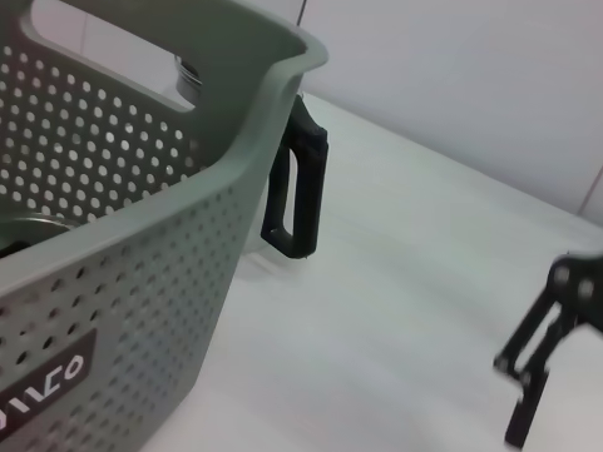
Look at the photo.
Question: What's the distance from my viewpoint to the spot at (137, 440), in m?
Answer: 0.339 meters

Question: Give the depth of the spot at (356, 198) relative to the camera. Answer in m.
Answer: 0.707 meters

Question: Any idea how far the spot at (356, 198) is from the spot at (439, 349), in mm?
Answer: 223 millimeters

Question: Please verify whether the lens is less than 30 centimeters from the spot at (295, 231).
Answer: No

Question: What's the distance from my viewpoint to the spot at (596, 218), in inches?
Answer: 34.7 inches

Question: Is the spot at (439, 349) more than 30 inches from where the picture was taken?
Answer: No

